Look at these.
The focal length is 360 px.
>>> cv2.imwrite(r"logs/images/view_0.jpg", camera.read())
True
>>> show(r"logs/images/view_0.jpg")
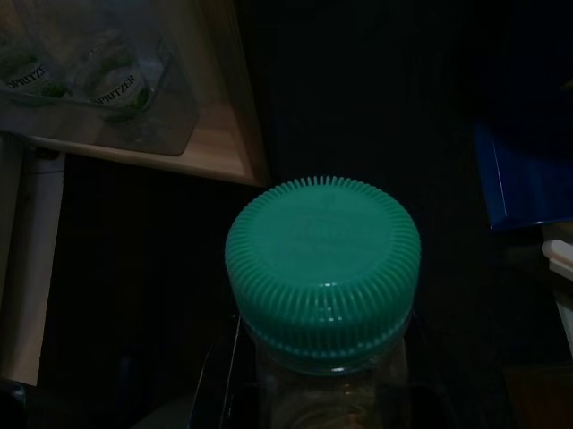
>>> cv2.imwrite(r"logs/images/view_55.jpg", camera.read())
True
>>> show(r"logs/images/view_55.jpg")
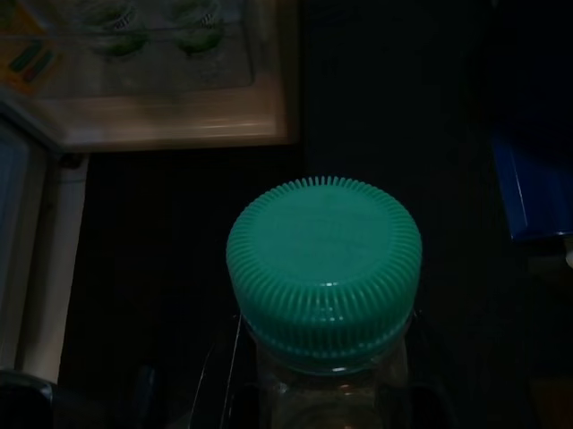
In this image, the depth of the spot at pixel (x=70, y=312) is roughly 0.616 metres.
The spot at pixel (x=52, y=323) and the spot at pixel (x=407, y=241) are 0.733 metres apart.
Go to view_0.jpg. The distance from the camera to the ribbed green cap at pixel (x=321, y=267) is 0.061 metres.
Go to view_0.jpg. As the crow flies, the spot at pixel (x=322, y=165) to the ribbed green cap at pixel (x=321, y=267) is 0.592 metres.
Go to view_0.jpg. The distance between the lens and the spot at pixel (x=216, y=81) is 0.330 metres.
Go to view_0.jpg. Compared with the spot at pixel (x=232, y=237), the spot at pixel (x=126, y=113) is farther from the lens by 0.230 metres.
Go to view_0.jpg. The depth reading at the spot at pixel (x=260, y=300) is 0.062 metres.
